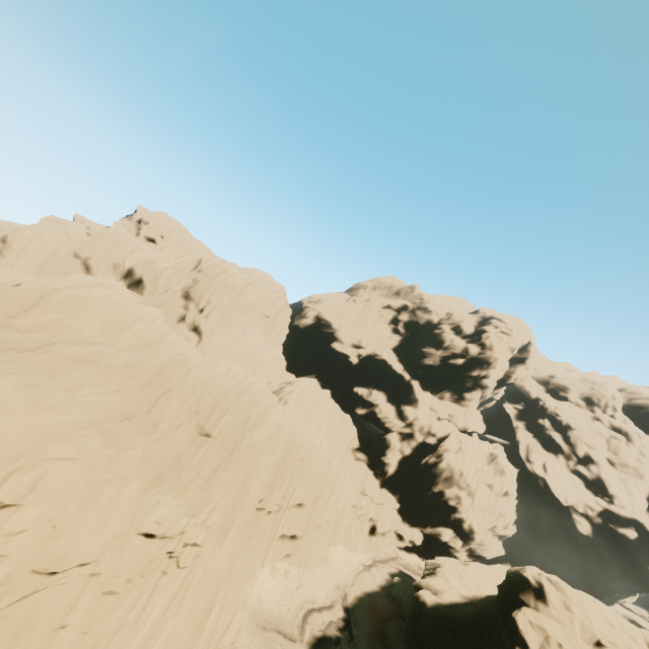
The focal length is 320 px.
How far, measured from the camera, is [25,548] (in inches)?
465

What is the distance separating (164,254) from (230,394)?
26.7 meters

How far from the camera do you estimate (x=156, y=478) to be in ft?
63.3

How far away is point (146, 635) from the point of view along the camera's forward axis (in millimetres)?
15516

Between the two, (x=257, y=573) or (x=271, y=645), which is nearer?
(x=271, y=645)

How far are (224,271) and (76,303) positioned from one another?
24.1 m

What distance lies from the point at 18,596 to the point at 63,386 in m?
8.01

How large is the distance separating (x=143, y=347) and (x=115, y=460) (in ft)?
29.0

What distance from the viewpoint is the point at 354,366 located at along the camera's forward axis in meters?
53.8

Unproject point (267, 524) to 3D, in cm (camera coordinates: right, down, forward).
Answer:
(-483, 1688, 2734)

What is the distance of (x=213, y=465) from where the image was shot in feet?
72.4

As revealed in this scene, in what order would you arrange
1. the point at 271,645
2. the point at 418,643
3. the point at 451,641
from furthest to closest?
1. the point at 418,643
2. the point at 451,641
3. the point at 271,645

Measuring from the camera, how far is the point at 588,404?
209 feet

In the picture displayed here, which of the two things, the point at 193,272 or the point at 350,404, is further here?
the point at 350,404

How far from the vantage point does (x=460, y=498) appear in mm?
42969

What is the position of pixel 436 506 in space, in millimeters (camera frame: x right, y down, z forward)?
(15053, 24453, 43594)

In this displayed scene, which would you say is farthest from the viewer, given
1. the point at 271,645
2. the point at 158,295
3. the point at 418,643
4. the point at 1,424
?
the point at 158,295

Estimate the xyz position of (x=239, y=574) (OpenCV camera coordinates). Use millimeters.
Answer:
(-5749, 16971, 22031)

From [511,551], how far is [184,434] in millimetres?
50639

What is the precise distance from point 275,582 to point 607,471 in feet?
179

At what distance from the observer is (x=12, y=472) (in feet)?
36.0

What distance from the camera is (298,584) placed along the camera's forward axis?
2683 cm
